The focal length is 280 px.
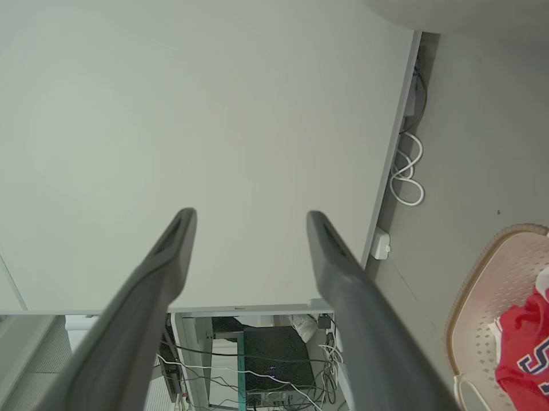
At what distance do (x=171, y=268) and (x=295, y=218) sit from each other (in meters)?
0.768

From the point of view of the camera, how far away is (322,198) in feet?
2.683

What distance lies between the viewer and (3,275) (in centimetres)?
80.1

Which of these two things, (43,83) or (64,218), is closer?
(43,83)

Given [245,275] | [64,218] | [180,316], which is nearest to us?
[64,218]

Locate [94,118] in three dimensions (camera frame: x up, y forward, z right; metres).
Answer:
(0.207, 0.625, -0.427)

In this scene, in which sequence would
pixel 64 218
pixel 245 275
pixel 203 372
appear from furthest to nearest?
pixel 203 372 → pixel 245 275 → pixel 64 218

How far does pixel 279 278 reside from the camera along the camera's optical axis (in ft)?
3.112

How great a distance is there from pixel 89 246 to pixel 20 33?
1.833ft

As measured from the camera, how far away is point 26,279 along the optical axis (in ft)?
2.688

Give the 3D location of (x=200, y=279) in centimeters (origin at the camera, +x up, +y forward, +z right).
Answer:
(-24.4, 90.5, -24.5)

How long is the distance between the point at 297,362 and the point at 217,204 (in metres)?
1.606

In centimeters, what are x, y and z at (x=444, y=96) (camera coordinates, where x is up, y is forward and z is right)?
(25.7, 66.8, 39.6)

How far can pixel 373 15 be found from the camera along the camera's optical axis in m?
0.601

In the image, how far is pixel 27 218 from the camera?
720mm

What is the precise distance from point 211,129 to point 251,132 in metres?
0.099

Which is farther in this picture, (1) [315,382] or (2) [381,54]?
(1) [315,382]

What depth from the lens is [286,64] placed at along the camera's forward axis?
63.3cm

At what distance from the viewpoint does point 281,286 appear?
97.2 cm

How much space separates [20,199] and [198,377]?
104.7 cm

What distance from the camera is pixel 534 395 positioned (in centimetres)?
33.9

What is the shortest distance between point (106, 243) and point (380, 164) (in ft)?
2.699
